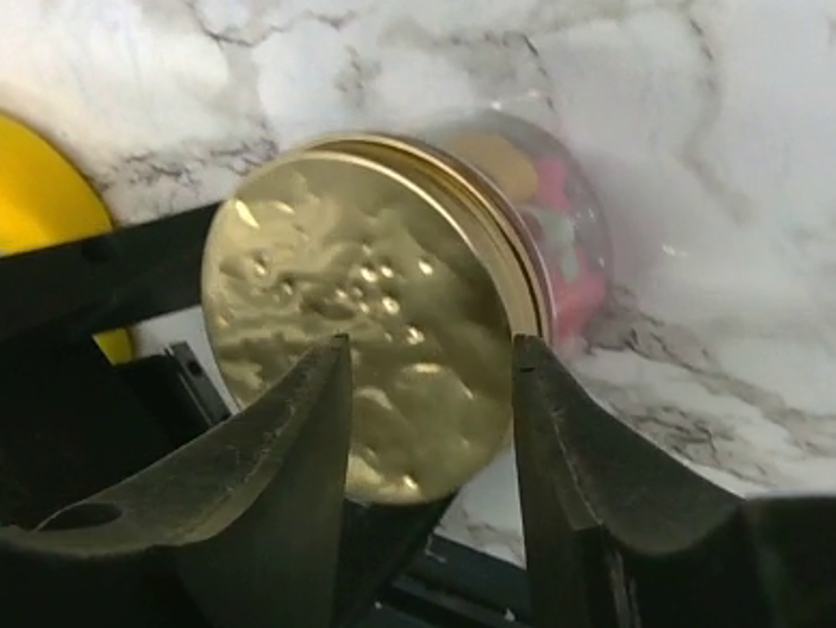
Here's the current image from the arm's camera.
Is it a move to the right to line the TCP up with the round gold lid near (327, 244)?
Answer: No
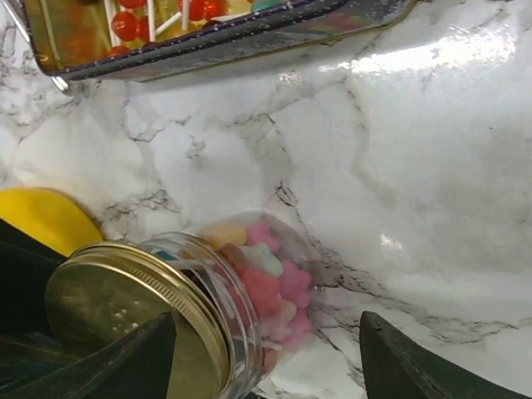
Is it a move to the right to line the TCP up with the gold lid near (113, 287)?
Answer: No
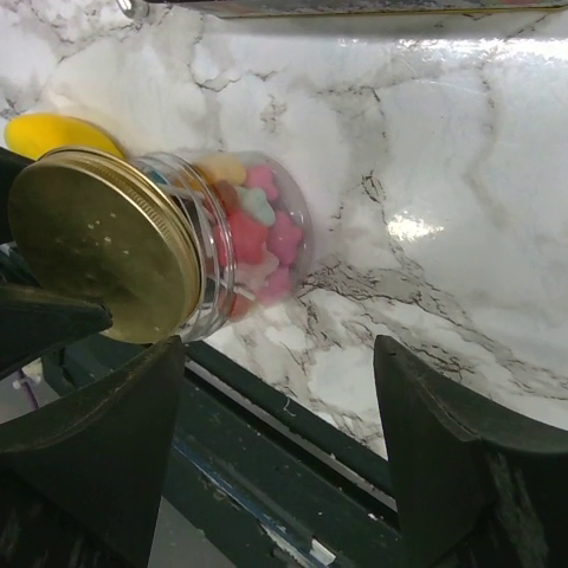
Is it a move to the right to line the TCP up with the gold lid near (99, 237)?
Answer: No
